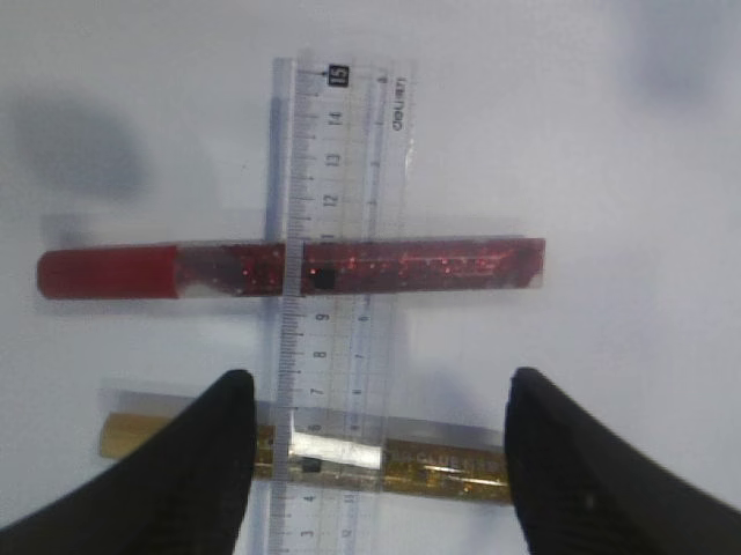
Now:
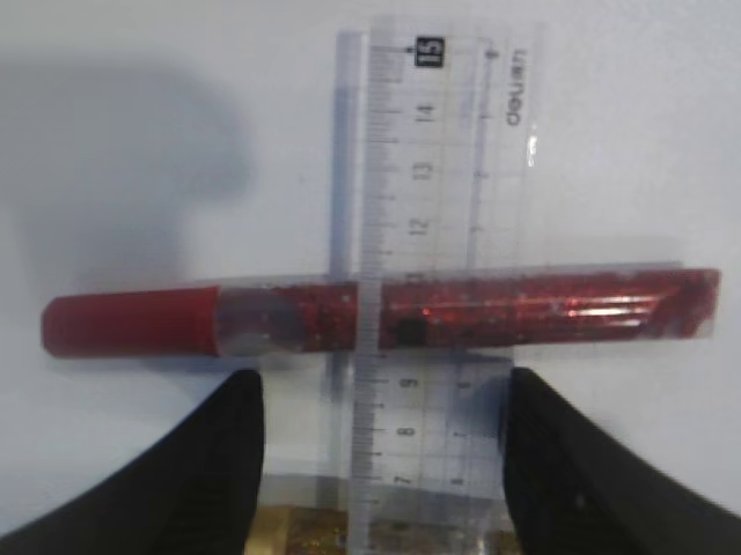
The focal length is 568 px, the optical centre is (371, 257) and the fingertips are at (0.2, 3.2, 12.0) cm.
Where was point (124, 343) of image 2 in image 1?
[103, 285]
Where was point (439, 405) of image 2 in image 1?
[344, 334]
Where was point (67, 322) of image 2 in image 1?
[56, 270]
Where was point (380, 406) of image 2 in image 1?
[301, 335]
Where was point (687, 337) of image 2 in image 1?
[523, 286]
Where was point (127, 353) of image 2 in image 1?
[104, 295]
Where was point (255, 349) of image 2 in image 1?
[205, 292]
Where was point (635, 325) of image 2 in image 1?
[484, 277]
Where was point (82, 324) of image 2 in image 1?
[68, 272]
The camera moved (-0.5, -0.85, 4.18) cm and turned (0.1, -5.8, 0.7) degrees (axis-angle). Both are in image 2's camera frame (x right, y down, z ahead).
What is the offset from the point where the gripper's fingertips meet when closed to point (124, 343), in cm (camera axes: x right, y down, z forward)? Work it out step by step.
Same point in image 1: (103, 285)
Lens distortion: small
Without the rotation = (103, 285) rotated by (-0.1, 5.8, -0.7) degrees = (171, 288)
Parallax in y = 288 - 343 = -55 px
Pixels from centre = 288 - 257 = 31 px
Depth = (focal length · move down - pixels from centre · move ahead) / parallax = (568 · (-0.85) - 31 · 4.18) / (-55) = (-482.8 - 129.58) / (-55) = -612.38 / (-55) = 11.1 cm
Right of the camera = (x - centre x) · depth / focal length = (124 - 371) · 11.1 / 568 = -4.8 cm
Down from the camera = (y - centre y) · depth / focal length = (343 - 257) · 11.1 / 568 = 1.7 cm
From the fingertips = (right, down, depth) - fingertips = (-4.8, 1.7, 11.1) - (0.2, 3.2, 12.0) = (-5.0, -1.5, -0.9) cm
Between the fingers? no
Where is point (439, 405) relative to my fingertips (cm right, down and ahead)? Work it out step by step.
Same point in image 1: (344, 334)
Lens distortion: small
Without the rotation = (344, 334) rotated by (-0.1, 5.8, -0.7) degrees = (402, 335)
Parallax in y = 335 - 405 = -70 px
Pixels from centre = 335 - 257 = 78 px
Depth = (focal length · move down - pixels from centre · move ahead) / parallax = (568 · (-0.85) - 78 · 4.18) / (-70) = (-482.8 - 326.04) / (-70) = -808.84 / (-70) = 11.6 cm
Right of the camera = (x - centre x) · depth / focal length = (439 - 371) · 11.6 / 568 = 1.4 cm
Down from the camera = (y - centre y) · depth / focal length = (405 - 257) · 11.6 / 568 = 3.0 cm
From the fingertips = (right, down, depth) - fingertips = (1.4, 3.0, 11.6) - (0.2, 3.2, 12.0) = (1.2, -0.2, -0.4) cm
Between the fingers? yes
